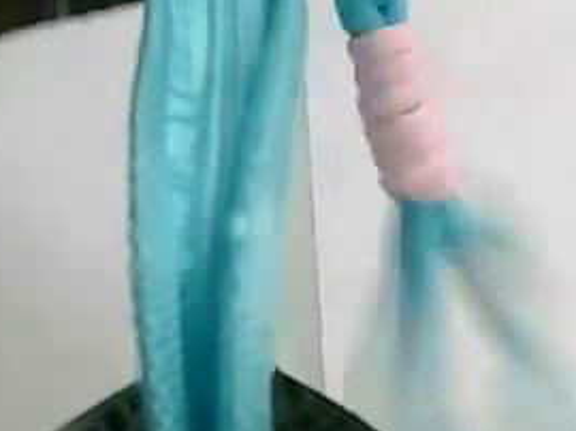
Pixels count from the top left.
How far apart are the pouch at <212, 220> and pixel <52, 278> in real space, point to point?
approx 11.5 inches
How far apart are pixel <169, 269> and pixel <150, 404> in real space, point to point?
approx 0.7 inches
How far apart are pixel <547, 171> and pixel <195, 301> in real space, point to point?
approx 11.1 inches
